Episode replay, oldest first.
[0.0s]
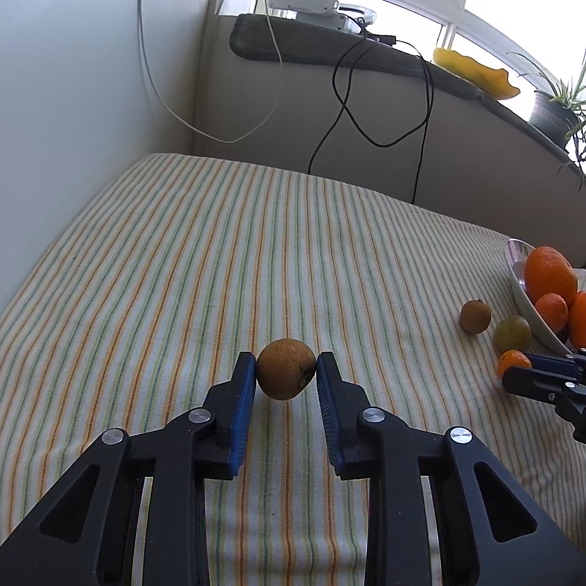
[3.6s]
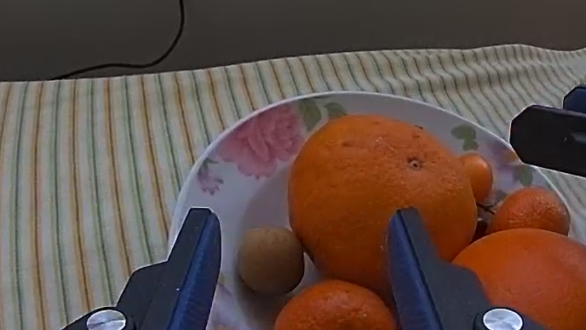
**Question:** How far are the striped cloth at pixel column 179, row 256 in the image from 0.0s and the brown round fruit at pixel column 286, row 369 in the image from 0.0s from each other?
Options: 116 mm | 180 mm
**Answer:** 116 mm

